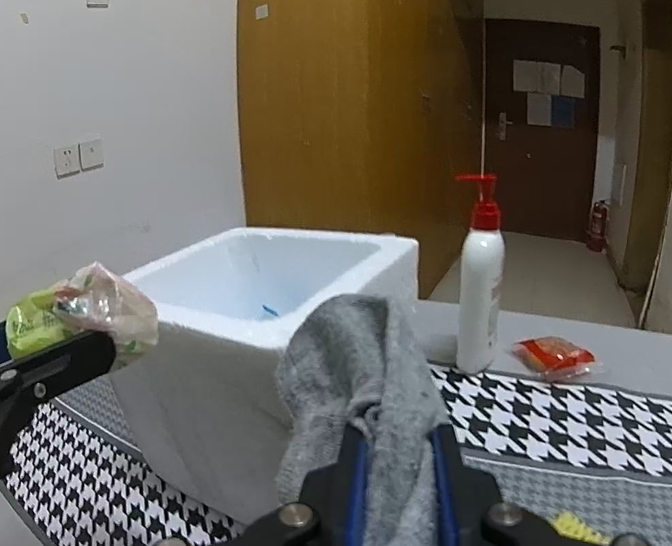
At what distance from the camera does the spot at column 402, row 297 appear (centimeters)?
Somewhere near 28.5 centimetres.
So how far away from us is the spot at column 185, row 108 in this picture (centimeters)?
Roughly 138.9 centimetres from the viewpoint.
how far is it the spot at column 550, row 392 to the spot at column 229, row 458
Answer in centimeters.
Somewhere around 30.8 centimetres.
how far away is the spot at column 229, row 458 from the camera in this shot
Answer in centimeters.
It's about 21.8 centimetres away.
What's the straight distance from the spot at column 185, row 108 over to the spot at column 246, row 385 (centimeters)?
Around 146.8 centimetres, point to point.
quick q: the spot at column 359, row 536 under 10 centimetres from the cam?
yes
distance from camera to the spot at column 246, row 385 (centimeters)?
It's roughly 18.5 centimetres from the lens.
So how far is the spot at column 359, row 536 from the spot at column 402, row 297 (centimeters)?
The distance is about 21.8 centimetres.
